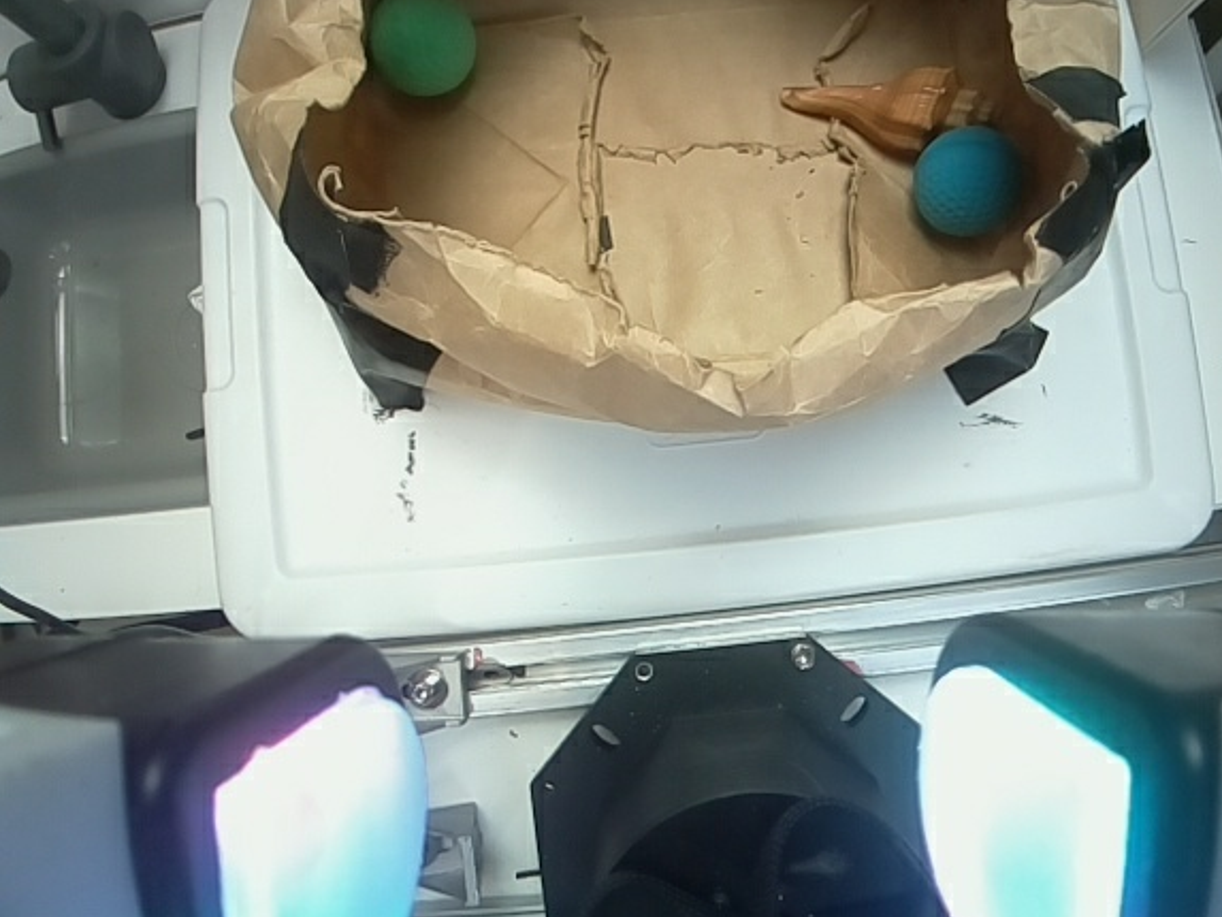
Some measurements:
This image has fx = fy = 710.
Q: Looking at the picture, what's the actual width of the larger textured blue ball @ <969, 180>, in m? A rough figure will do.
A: Probably around 0.04 metres.
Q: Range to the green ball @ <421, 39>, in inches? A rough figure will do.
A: Looks like 10 inches.
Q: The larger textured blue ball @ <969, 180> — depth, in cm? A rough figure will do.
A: Its depth is about 25 centimetres.
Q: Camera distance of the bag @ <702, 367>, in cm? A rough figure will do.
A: 15 centimetres or so.
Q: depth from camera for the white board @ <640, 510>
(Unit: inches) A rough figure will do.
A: Close to 11 inches.
